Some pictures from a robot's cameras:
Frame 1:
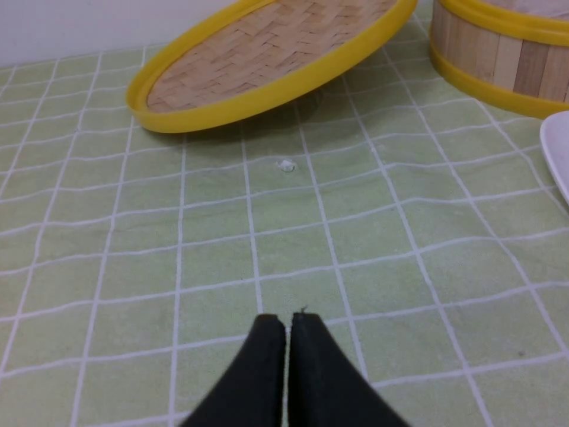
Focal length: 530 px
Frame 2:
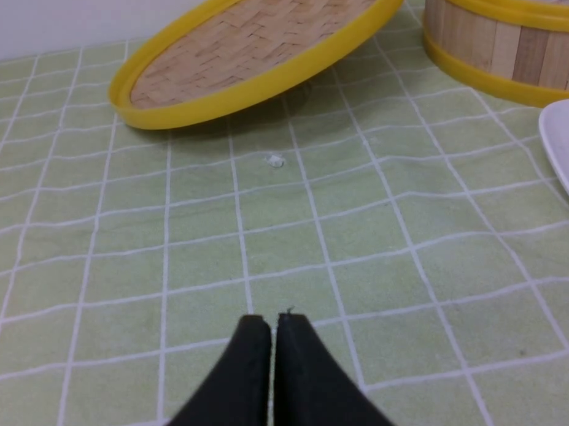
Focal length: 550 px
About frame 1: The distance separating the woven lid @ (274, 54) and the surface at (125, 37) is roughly 205 mm.
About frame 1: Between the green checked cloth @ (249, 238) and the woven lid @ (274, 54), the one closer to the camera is the green checked cloth.
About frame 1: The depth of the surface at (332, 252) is 331 mm.
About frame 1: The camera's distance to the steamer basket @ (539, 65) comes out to 395 mm.
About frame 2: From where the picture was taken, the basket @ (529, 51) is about 399 mm away.
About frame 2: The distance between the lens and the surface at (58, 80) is 552 mm.
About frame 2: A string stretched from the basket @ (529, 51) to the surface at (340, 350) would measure 262 mm.
